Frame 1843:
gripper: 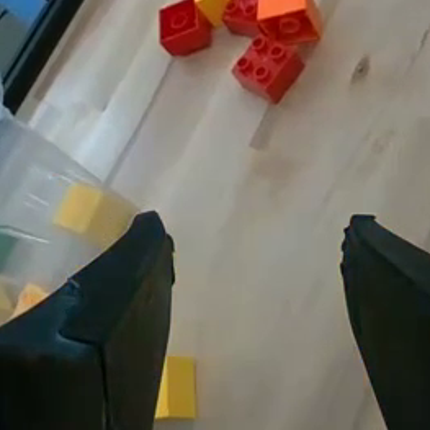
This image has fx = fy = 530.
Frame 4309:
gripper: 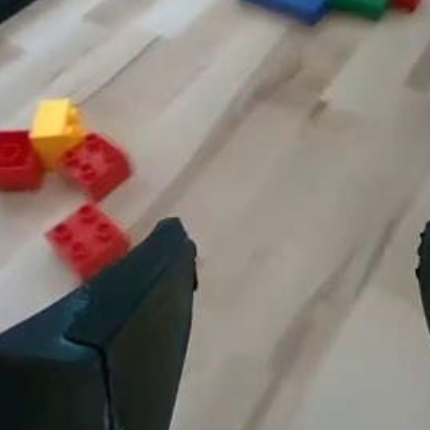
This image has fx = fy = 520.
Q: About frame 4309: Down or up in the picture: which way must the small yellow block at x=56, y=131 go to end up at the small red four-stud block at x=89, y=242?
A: Down
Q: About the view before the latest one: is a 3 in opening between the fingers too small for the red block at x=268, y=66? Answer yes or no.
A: No
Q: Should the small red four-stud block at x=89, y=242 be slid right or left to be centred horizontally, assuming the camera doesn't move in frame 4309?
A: Right
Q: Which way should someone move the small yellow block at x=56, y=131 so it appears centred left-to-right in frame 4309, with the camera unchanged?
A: Right
